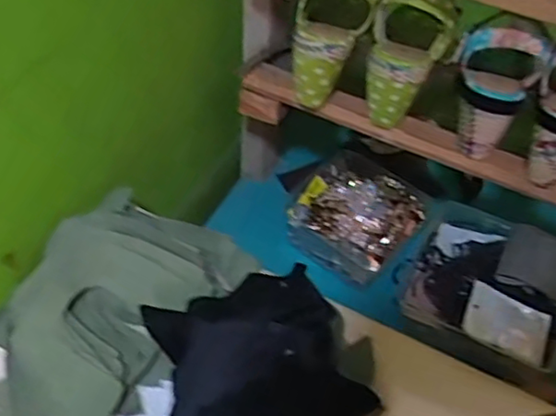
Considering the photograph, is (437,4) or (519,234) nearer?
(437,4)

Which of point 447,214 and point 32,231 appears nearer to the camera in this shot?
point 32,231

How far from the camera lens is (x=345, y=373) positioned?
1.876 feet

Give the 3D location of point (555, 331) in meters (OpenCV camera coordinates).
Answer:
(0.333, 0.149, 0.762)

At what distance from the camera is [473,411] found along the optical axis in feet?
1.892

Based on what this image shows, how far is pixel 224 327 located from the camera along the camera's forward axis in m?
0.568

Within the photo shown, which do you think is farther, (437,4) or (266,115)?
(266,115)

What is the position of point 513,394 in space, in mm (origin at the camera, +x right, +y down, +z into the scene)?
(222, 176, 600)

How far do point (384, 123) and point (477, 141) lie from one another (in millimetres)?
97

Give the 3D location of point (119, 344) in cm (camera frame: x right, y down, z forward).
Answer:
(-14.2, 12.2, 57.1)

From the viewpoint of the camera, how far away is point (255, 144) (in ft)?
2.990

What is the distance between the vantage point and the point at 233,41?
2.714 ft

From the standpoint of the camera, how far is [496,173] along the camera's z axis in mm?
657

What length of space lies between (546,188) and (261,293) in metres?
0.308

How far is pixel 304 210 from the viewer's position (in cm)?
83.7

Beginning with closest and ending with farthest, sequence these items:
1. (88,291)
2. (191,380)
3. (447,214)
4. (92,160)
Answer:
(191,380)
(88,291)
(92,160)
(447,214)

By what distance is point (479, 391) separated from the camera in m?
0.596

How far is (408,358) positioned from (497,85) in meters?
0.276

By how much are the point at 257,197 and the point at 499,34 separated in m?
0.439

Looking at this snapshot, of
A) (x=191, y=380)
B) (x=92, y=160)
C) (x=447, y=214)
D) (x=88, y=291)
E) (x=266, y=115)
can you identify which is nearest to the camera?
(x=191, y=380)

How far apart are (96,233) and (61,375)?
0.131m

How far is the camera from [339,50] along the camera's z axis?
2.056 feet

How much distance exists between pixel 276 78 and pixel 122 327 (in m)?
0.324
